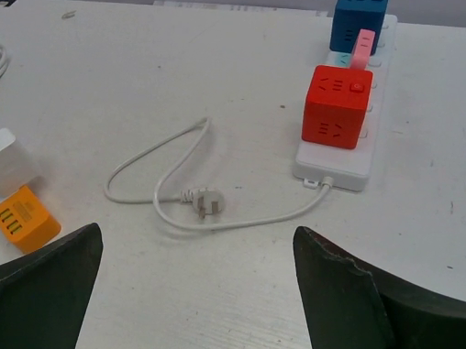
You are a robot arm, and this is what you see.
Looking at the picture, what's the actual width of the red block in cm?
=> ~5.7 centimeters
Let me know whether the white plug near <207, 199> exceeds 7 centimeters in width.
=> no
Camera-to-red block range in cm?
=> ~34.7 centimeters
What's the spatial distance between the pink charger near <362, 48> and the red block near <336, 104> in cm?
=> ~9.7 centimeters
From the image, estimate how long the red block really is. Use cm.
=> ~8.1 centimeters
